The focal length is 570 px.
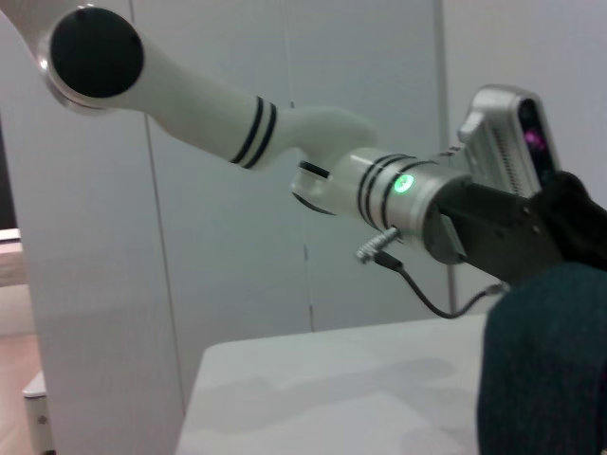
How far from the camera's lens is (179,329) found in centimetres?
151.6

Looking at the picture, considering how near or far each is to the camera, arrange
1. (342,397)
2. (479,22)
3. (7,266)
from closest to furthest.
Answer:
1. (342,397)
2. (479,22)
3. (7,266)

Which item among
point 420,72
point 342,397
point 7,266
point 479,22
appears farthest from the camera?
point 7,266

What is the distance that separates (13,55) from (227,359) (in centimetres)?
116.9

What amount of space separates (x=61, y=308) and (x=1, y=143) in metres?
0.465

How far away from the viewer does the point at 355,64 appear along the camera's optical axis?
4.680ft

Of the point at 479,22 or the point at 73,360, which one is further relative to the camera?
the point at 73,360

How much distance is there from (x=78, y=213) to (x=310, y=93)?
667 millimetres

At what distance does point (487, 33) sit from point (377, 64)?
34.5cm

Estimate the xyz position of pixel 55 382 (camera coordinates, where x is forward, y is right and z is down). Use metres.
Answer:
(1.535, -0.673, 0.403)

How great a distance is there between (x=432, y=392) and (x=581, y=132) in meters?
0.509

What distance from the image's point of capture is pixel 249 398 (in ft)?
1.766

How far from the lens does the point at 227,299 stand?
4.938ft

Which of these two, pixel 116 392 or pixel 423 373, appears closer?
pixel 423 373

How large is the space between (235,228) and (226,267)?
10.6 cm

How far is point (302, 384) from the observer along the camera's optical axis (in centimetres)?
56.1

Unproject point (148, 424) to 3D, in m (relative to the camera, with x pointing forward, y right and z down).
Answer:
(1.548, -0.431, 0.518)

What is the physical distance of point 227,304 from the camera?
1.507m

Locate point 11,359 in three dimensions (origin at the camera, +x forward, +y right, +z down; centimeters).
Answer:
(289.9, -148.9, 64.7)

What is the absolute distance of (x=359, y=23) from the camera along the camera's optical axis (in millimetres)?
1415

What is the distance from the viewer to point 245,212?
1478 mm

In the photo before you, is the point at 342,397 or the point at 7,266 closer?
the point at 342,397

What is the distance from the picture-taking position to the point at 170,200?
1.480m
